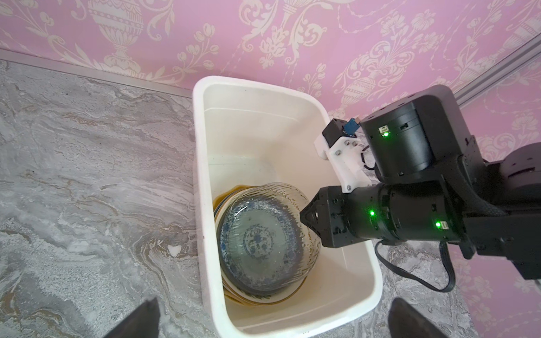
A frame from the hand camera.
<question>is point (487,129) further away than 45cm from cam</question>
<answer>yes</answer>
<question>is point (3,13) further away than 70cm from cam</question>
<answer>no</answer>
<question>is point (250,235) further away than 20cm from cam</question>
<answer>yes</answer>
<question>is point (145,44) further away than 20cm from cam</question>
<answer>yes</answer>
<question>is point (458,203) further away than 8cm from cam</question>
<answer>yes</answer>
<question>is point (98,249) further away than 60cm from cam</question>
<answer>no</answer>
